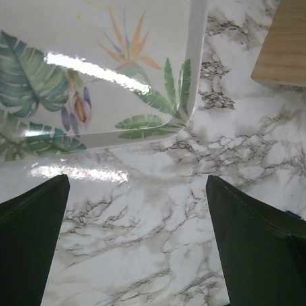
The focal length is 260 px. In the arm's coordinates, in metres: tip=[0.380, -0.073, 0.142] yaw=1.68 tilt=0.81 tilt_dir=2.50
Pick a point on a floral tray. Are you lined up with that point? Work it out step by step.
Floral tray: at (66, 64)
Spot straight below the gripper: (66, 136)
Error right in the image ≈ 0.005 m
Error up in the image ≈ 0.062 m
Image right, in the arm's axes = (cos(yaw), sin(yaw)) = (cos(1.68), sin(1.68)) = (-0.109, 0.994)
Image up, in the arm's axes = (-sin(yaw), cos(yaw)) = (-0.994, -0.109)
Move = error right × image right + error up × image up = 0.005 × (-0.109, 0.994) + 0.062 × (-0.994, -0.109) = (-0.062, -0.002) m
New position = tip + move = (0.380, -0.073) + (-0.062, -0.002) = (0.318, -0.075) m
Distance to move = √((-0.062)² + (-0.002)²) = 0.062 m
Lined up (within 0.02 m)? 0.062 ≥ 0.02, so no
